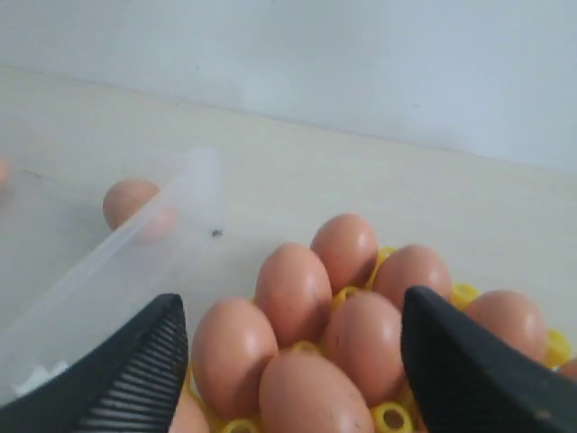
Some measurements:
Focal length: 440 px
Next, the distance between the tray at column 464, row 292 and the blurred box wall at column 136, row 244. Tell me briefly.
Estimated: 19.3 cm.
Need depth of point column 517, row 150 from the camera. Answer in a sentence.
I'd say 45.5 cm.
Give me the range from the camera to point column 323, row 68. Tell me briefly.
46.3 cm.
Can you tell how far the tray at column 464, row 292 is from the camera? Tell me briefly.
About 25.5 cm from the camera.
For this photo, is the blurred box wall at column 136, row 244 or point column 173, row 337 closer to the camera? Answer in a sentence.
Point column 173, row 337 is nearer the lens.
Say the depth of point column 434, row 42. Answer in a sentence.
Its depth is about 41.6 cm.
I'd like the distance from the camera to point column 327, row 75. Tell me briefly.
Estimated at 46.6 cm.
